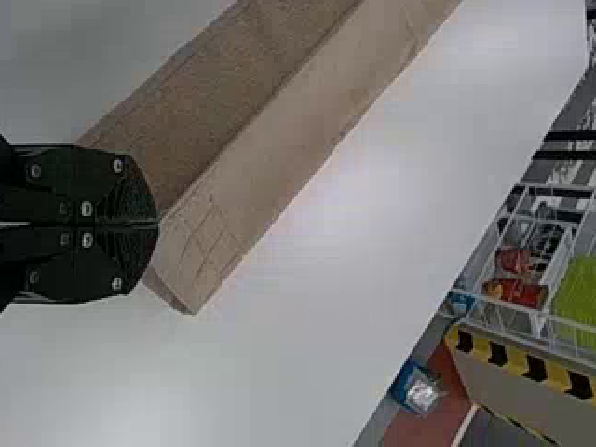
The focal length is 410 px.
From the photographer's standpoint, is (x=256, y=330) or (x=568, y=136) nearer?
(x=256, y=330)

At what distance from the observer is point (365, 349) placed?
1.764ft

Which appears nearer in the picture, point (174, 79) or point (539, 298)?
point (174, 79)

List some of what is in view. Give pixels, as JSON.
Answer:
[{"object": "towel", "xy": [216, 220]}]

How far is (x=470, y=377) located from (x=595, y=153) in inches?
58.75

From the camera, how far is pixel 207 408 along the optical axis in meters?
0.383

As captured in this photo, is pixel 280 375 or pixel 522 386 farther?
pixel 522 386

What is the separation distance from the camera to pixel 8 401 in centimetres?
27.4

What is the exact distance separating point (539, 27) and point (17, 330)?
0.926 metres

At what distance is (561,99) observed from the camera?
2.886 feet

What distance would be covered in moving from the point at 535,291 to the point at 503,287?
0.389 ft

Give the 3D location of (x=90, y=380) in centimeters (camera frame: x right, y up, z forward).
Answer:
(-16.1, -12.2, 30.8)

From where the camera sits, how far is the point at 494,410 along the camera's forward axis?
2.622m

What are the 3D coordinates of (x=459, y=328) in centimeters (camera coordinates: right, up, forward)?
(94.0, -61.6, 237.1)

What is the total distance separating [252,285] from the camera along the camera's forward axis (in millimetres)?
399

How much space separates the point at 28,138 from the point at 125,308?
0.143m

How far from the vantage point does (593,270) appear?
5.165 feet

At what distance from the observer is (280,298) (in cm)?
42.7
